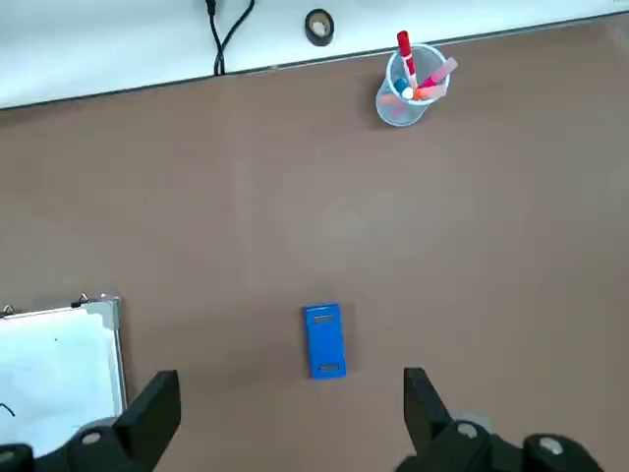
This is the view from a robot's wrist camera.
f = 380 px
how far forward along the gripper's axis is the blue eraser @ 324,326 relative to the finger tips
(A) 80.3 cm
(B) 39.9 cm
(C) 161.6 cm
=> (B) 39.9 cm
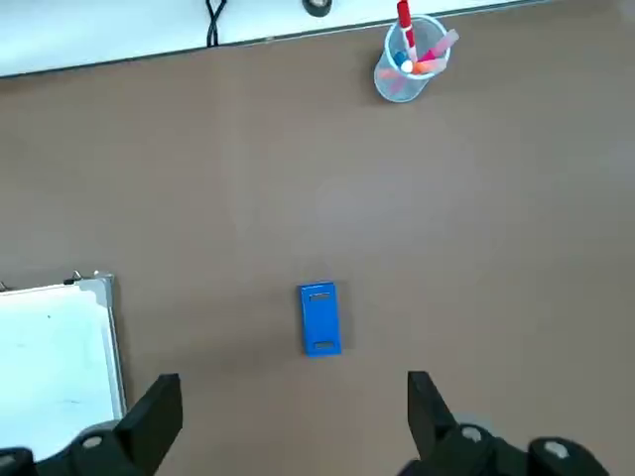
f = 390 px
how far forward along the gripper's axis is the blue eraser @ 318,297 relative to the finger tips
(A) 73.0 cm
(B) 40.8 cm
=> (B) 40.8 cm
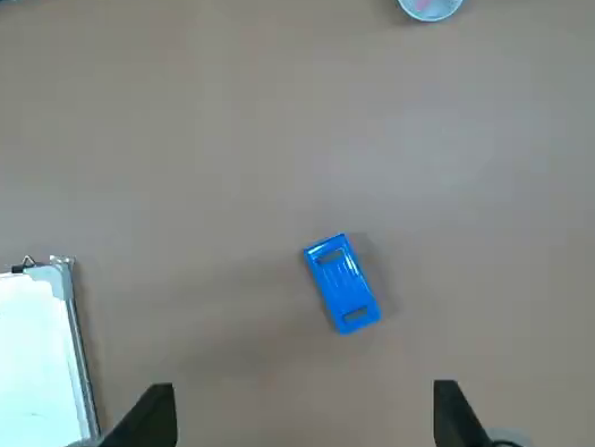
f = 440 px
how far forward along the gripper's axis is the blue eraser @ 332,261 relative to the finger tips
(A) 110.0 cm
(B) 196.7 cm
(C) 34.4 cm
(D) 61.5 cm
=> (C) 34.4 cm
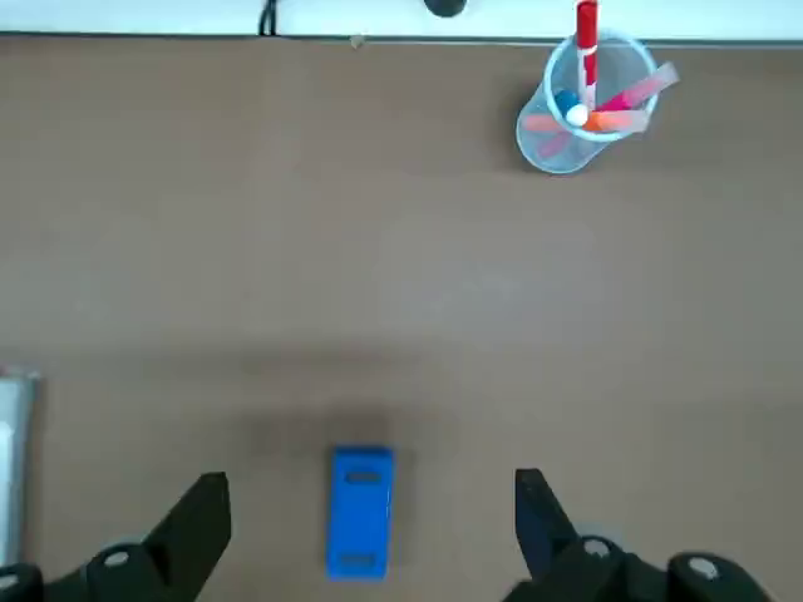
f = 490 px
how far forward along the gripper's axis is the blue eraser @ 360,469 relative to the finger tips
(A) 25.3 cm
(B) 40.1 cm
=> (A) 25.3 cm
